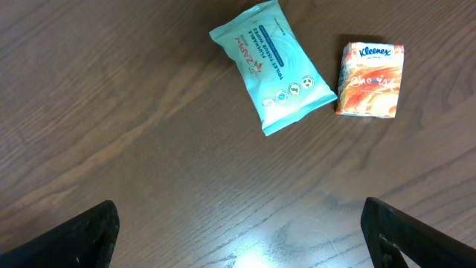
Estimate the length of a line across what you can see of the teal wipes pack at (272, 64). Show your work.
Actual size ≈ 6.9 cm
Edges: (244, 81), (301, 49)
Size in the image = √((301 − 244)² + (81 − 49)²) = 65 px
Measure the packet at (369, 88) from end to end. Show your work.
Actual size ≈ 7.2 cm
Edges: (367, 115), (373, 43)
Size in the image = √((373 − 367)² + (115 − 43)²) = 72 px
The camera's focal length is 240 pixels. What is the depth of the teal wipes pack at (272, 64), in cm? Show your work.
Distance from the camera = focal length × actual size / size in the image = 240 × 6.9 / 65 = 25.5 cm
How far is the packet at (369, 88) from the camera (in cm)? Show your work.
Distance from the camera = focal length × actual size / size in the image = 240 × 7.2 / 72 = 24.0 cm
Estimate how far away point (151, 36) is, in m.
0.294
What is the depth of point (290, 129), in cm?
27.5
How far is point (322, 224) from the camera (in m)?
0.270
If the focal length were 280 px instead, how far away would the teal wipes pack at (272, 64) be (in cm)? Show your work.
Distance from the camera = focal length × actual size / size in the image = 280 × 6.9 / 65 = 29.7 cm
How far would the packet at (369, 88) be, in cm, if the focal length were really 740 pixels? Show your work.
Distance from the camera = focal length × actual size / size in the image = 740 × 7.2 / 72 = 74.0 cm
